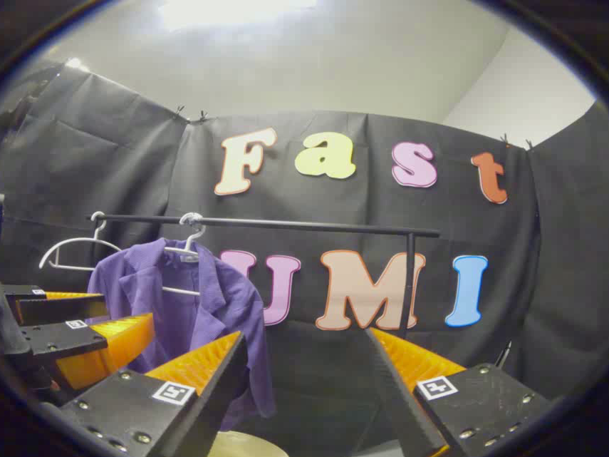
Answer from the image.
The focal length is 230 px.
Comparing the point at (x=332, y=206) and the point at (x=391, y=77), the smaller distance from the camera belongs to the point at (x=332, y=206).
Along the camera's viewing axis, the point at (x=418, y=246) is 72 cm out.
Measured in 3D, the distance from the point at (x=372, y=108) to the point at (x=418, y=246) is 175 cm.
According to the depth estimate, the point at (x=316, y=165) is 86 cm from the camera.
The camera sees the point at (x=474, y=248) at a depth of 68 cm.
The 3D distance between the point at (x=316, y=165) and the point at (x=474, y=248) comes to 72 cm.
